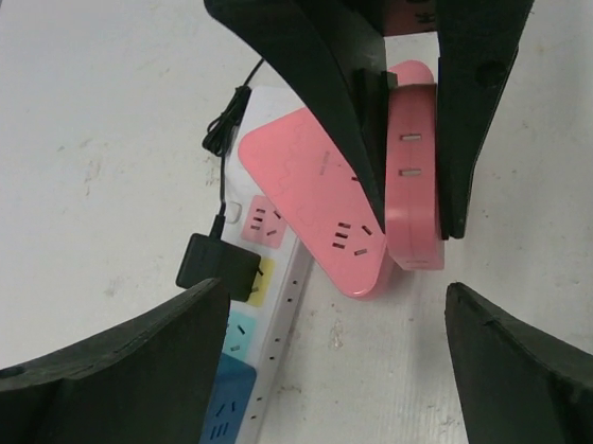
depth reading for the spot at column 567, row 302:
25.8 cm
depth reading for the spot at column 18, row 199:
50.1 cm
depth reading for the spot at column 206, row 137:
39.3 cm
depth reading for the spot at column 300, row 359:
32.7 cm
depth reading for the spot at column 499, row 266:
28.1 cm
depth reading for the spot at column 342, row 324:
31.9 cm
